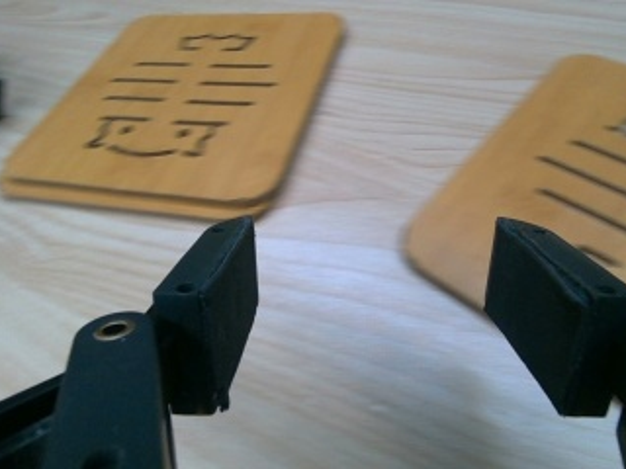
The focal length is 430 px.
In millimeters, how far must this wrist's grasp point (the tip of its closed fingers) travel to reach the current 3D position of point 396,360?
37

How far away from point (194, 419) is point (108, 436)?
0.088m

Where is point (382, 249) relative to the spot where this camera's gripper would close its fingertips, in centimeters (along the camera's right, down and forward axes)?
(1.0, -0.1, 4.0)

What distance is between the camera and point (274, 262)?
6.17 inches

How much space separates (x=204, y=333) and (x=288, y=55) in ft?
0.613

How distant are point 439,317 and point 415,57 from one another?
143mm

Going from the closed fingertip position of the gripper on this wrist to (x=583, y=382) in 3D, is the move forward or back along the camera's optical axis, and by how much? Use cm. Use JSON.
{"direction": "back", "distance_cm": 4.4}

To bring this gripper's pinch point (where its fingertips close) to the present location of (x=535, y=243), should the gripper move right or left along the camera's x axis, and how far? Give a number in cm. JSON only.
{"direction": "right", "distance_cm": 2.9}

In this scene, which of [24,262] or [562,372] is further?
[24,262]

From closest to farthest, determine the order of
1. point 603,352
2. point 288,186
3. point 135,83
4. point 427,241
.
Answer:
1. point 603,352
2. point 427,241
3. point 288,186
4. point 135,83

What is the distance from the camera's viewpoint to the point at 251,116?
0.648 ft

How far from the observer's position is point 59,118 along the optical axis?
22.3 cm

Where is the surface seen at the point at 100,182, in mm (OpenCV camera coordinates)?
(-91, -22, 188)

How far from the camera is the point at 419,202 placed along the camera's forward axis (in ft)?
0.528

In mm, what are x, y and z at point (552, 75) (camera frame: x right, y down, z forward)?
(111, -74, 189)

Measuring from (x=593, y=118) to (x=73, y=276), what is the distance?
0.220m

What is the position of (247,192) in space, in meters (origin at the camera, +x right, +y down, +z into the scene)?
(-0.025, -0.017, 0.170)

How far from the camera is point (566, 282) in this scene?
0.071 meters

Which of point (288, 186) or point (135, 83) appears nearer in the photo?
point (288, 186)

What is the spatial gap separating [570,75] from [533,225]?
140 millimetres

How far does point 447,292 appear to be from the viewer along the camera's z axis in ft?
0.452

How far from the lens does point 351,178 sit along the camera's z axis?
0.174 metres

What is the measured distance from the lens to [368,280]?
0.145m

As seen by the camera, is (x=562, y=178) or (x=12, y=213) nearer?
(x=562, y=178)

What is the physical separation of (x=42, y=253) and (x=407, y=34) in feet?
0.676

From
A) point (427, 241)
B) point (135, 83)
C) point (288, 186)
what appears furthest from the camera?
point (135, 83)

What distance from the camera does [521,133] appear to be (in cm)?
17.2
